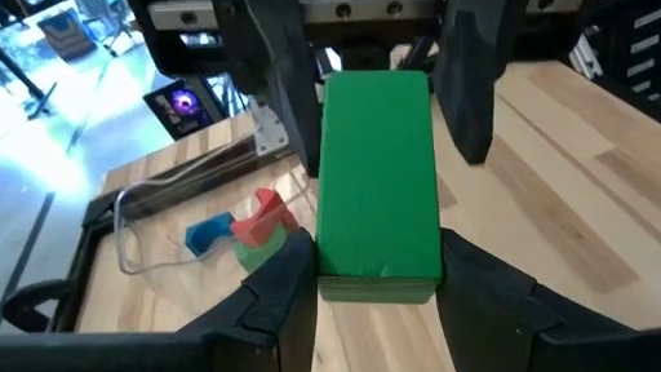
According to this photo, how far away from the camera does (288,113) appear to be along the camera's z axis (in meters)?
0.126

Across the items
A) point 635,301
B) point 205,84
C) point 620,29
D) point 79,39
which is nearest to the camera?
point 635,301

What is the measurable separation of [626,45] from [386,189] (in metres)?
0.716

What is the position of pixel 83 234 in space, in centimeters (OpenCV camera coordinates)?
(-37.7, 7.4, 63.8)

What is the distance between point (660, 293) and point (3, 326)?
2485mm

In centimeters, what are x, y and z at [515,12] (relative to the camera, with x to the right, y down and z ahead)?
(6.5, -6.1, 14.5)

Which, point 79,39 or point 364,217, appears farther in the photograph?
point 79,39

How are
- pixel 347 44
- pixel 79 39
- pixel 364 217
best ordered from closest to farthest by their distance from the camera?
pixel 364 217 → pixel 347 44 → pixel 79 39

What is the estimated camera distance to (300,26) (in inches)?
5.40

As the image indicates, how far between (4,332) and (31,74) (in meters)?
3.273

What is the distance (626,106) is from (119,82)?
14.022 feet

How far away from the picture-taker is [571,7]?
16.8 centimetres

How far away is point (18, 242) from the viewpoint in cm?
246.9

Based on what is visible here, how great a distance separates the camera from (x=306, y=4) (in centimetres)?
16.3

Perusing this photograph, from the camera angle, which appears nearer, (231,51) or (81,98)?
(231,51)

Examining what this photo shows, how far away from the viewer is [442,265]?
0.094 m

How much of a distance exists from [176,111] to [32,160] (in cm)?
201.8

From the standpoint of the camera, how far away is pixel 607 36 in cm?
61.3

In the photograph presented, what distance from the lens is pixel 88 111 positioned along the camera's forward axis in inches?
143.62

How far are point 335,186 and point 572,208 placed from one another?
0.382 m

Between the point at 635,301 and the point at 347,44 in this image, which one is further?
the point at 635,301

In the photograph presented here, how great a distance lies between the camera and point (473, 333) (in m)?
0.079

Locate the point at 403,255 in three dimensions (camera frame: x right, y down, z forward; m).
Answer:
(0.017, 0.016, 0.097)
